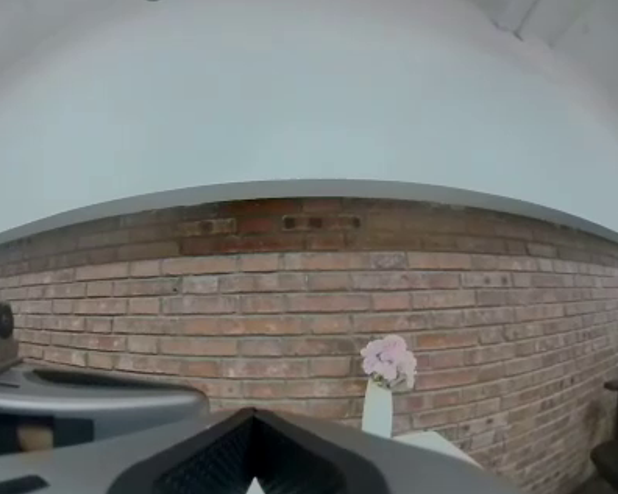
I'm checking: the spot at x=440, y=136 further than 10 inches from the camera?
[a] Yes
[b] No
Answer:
[a]
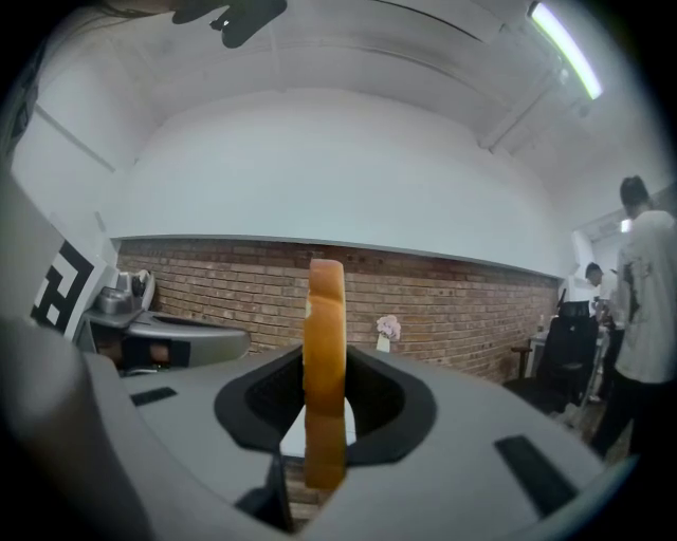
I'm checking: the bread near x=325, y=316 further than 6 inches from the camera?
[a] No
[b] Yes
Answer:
[a]
